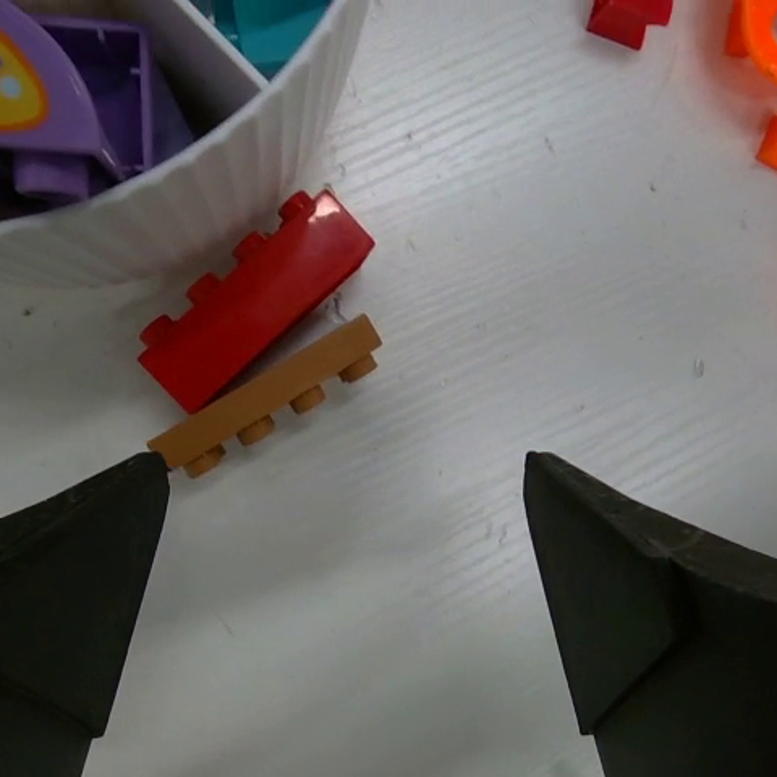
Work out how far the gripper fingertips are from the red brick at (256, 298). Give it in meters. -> 0.046
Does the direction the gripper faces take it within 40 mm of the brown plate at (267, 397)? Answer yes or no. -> Yes.
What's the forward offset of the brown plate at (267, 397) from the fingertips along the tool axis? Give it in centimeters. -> 1.8
